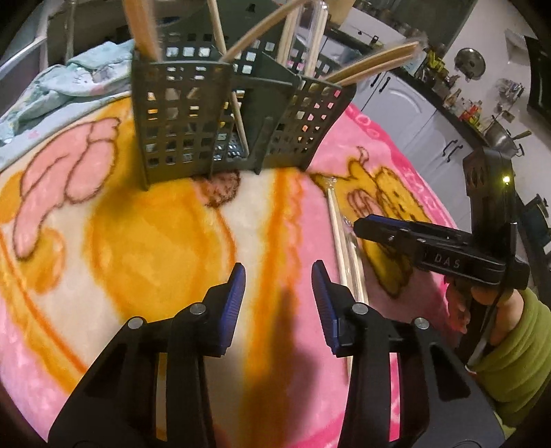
Depth estimate for the dark holder located at <220, 114>, please. Reply in plain English.
Maybe 13.4 cm.

between point <236, 47> and point <179, 53> which is further from camera
Reply in plain English.
Point <179, 53> is the farther one.

Can you tell how far the pink blanket located at <144, 241> is from the camera? Reply in plain English.
13.3 cm.

What distance is point <290, 208> from the camera at? Reply in plain English.
19.7 cm, roughly.

Which is closer to the camera if you compare point <436, 226> and point <270, 69>? Reply in plain English.
That would be point <270, 69>.

Point <378, 152>: more than 20 cm from the lens or not? Reply YES or NO.
YES.

i need the depth for point <321, 376>
Reply in plain English.
12.1 cm from the camera.

